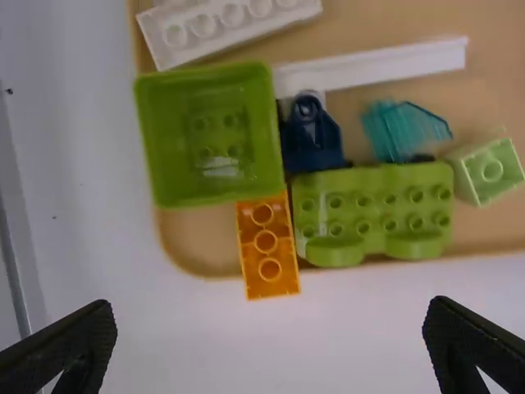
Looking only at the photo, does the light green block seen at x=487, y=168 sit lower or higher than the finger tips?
Higher.
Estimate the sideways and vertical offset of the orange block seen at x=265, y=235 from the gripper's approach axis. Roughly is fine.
Left 3mm, down 26mm.
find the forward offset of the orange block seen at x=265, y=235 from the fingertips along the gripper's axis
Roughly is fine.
Approx. 85mm.
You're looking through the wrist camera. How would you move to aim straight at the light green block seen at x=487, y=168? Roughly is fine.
Right 128mm, up 7mm.
